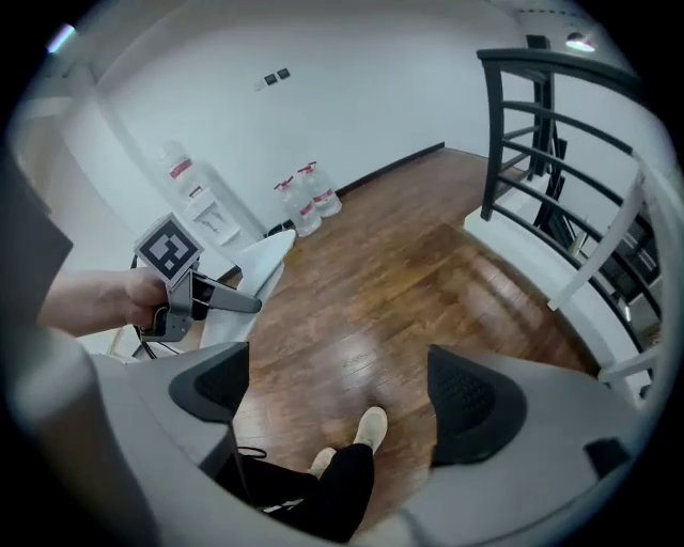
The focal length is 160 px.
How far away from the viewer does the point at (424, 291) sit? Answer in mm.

Maybe 809 mm.

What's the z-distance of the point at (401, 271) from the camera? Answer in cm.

It's 93.7 cm away.

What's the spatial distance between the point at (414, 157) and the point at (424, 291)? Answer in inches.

About 78.8 in.

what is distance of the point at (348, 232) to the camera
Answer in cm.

It's roughly 136.3 cm from the lens.

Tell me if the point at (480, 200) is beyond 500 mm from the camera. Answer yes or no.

Yes.

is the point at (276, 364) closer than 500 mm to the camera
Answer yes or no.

No.

